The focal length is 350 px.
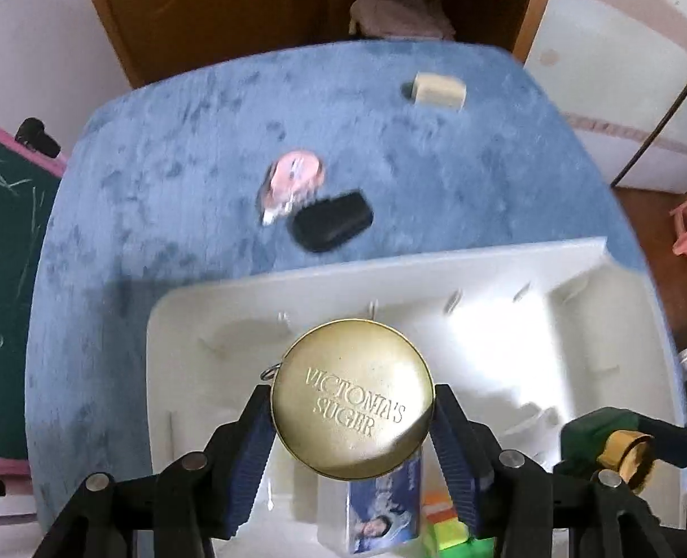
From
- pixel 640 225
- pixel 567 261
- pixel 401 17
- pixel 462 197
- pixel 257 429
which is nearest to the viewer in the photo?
pixel 257 429

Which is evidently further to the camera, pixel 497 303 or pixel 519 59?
pixel 519 59

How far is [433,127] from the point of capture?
329 millimetres

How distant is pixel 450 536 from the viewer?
0.14 metres

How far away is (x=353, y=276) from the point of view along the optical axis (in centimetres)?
17.7

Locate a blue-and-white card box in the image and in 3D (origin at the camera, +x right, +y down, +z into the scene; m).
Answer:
(386, 514), at (0.023, 0.125, 0.154)

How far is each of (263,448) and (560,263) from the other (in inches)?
8.09

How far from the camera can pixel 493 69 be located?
1.262ft

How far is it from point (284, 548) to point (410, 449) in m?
0.17

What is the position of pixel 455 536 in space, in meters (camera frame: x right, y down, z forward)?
(0.059, 0.135, 0.139)

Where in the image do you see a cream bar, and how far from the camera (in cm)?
(438,88), 32.6 cm

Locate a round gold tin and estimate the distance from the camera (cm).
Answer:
[353, 398], 9.8 cm

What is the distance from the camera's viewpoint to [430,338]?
241 millimetres

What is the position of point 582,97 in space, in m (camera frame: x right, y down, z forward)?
(0.685, -0.545, 0.729)

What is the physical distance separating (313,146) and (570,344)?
0.952 ft

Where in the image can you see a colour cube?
(454,548)

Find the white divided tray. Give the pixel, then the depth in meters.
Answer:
[583,288], 0.223 meters

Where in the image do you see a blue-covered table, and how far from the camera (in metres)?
(152,152), 0.327 metres

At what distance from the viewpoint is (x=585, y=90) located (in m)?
0.70

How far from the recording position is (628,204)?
1.12 meters

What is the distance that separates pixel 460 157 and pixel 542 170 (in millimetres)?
94

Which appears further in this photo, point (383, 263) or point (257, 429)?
point (383, 263)

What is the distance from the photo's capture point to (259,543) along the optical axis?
182 mm
